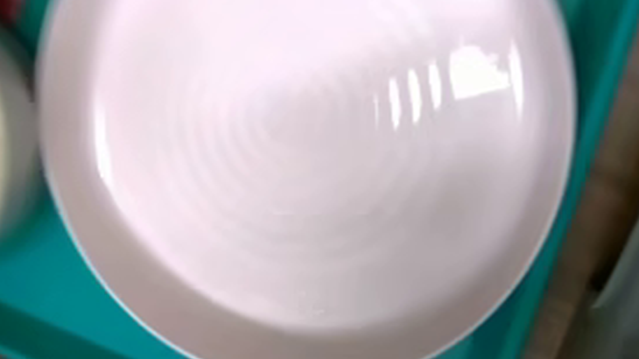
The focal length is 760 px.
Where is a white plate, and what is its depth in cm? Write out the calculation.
Position in the image: (304, 71)
Edges: (40, 103), (572, 103)
Size in pixels = 572 − 40 = 532 px
True size ≈ 18.6 cm
Depth = focal length × true size / size in pixels = 760 × 18.6 / 532 = 26.6 cm
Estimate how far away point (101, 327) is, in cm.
31.5
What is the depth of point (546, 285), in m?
0.239
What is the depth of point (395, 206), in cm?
25.9
